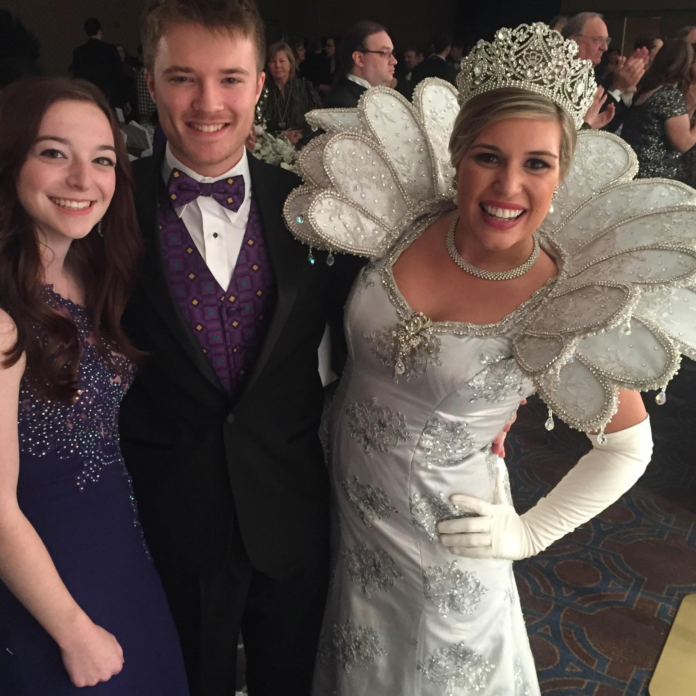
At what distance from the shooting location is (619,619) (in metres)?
2.22

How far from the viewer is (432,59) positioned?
2045mm

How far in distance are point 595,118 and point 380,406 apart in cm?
172

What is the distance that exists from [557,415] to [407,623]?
43cm

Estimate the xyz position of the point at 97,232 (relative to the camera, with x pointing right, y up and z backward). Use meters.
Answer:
(-0.33, 0.15, -1.02)

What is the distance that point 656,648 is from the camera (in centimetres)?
210

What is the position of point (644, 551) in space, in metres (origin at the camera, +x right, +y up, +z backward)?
(0.97, -0.67, -2.55)

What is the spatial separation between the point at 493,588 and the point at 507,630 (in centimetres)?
8

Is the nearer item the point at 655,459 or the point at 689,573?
the point at 689,573

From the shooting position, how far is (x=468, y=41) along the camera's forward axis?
2.00m

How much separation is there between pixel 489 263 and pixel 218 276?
38 cm

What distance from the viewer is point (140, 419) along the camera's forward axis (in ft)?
3.74

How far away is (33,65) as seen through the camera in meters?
1.14

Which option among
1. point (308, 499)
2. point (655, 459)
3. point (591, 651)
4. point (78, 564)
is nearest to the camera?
point (78, 564)

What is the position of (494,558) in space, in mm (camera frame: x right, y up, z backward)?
(223, -322, -1183)

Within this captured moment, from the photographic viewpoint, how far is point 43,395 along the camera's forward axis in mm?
949

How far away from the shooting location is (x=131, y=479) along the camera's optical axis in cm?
114

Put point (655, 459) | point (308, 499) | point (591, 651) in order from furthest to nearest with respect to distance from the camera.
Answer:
1. point (655, 459)
2. point (591, 651)
3. point (308, 499)

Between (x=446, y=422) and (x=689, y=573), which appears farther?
(x=689, y=573)

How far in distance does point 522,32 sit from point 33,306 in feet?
2.21

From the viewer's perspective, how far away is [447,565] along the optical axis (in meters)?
1.17

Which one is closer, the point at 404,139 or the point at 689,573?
the point at 404,139

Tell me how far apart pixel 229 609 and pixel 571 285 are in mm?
737
